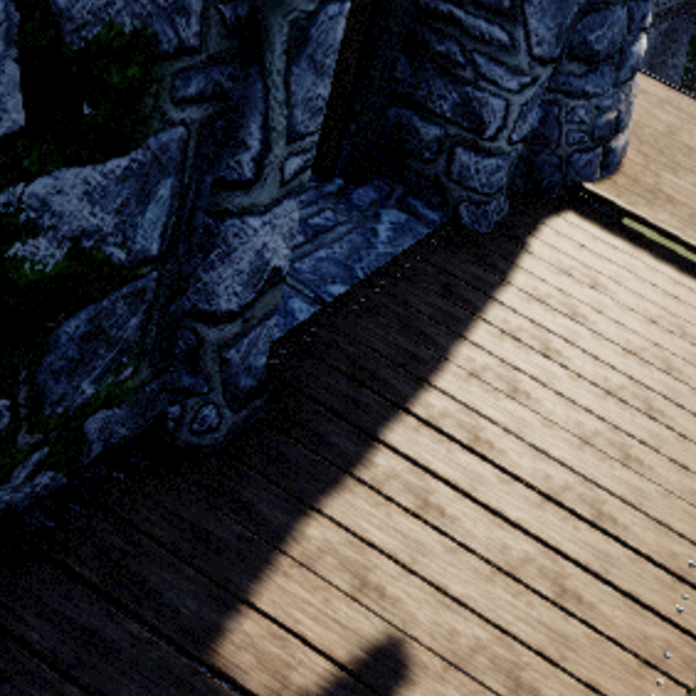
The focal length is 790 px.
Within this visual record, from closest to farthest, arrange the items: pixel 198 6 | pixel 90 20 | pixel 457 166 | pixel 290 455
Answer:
pixel 90 20
pixel 198 6
pixel 290 455
pixel 457 166

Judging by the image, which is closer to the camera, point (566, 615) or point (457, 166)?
point (566, 615)

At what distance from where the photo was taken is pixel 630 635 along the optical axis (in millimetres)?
3798

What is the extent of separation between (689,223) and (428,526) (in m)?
5.16

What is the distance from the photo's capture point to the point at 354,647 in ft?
11.4

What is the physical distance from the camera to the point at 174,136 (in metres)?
3.06

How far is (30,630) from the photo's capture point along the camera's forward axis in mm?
3279

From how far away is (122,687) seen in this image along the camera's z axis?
317 centimetres

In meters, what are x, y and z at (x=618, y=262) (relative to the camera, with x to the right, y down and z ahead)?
(2.47, -0.77, 6.87)

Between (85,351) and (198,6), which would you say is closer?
(198,6)

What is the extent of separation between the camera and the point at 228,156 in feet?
10.9

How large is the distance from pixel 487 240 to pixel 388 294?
1389 mm

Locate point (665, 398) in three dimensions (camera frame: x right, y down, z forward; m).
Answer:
(2.33, 0.37, 5.47)

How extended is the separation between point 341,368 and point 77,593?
2.00 metres

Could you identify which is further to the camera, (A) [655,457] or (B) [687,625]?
(A) [655,457]

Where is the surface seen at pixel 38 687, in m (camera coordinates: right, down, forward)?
(-1.11, 1.26, 3.12)

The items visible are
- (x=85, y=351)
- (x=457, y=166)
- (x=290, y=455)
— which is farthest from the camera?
(x=457, y=166)

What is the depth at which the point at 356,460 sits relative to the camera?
432 centimetres

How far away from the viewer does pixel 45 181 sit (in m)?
2.66

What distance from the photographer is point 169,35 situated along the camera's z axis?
2759 millimetres

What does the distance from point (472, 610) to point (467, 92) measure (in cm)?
400

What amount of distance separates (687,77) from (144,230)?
3650cm

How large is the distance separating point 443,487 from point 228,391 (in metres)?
1.25
